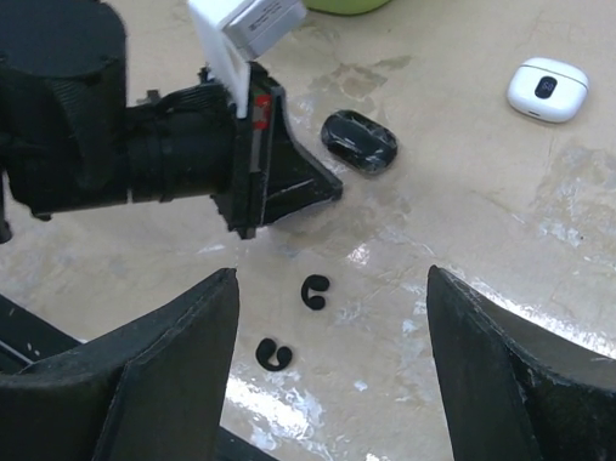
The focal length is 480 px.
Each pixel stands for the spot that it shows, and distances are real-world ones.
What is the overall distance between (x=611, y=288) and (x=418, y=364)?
14.0cm

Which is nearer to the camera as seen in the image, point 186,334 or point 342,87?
point 186,334

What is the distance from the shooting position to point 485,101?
1.226 ft

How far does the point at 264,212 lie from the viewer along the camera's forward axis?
0.319 metres

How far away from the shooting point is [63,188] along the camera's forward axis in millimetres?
250

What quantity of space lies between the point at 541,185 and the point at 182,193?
0.826 ft

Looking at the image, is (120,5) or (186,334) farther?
(120,5)

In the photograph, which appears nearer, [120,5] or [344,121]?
[344,121]

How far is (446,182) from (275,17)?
0.619ft

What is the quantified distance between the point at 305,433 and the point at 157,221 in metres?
0.223

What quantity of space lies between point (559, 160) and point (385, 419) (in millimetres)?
226

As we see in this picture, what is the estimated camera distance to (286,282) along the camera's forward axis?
38.0 cm

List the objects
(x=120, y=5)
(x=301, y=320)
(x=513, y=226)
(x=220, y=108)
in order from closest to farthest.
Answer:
(x=220, y=108)
(x=513, y=226)
(x=301, y=320)
(x=120, y=5)

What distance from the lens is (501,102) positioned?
0.369 metres

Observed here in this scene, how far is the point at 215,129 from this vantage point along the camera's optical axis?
0.277 m

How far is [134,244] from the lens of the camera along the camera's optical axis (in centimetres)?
43.6

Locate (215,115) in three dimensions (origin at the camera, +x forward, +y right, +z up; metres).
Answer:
(0.279, -0.053, 0.067)

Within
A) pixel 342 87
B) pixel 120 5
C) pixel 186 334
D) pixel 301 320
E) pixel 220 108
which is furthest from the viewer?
pixel 120 5

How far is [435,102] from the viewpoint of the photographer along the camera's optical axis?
387 millimetres

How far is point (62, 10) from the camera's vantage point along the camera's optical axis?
0.648 feet

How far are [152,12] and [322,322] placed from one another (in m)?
0.389

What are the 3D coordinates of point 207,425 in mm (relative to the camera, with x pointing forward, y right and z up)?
(115, -24, -46)

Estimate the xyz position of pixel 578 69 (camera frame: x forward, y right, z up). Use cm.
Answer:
(33.8, 20.0, 11.9)
